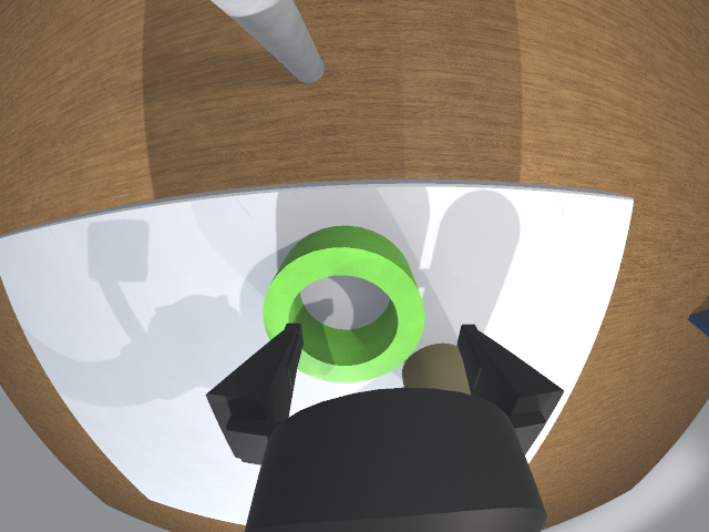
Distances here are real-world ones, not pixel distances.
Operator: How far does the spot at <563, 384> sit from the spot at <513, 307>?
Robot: 16.7 cm
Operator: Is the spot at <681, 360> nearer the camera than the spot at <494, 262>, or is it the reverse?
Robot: The spot at <494, 262>
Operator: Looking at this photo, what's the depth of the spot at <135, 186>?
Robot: 90.2 cm
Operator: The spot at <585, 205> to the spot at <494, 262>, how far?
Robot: 10.5 cm
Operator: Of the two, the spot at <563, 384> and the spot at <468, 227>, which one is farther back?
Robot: The spot at <563, 384>
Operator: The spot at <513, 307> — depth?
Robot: 25.8 cm
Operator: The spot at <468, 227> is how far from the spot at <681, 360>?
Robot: 282.2 cm
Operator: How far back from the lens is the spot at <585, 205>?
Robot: 21.7 cm
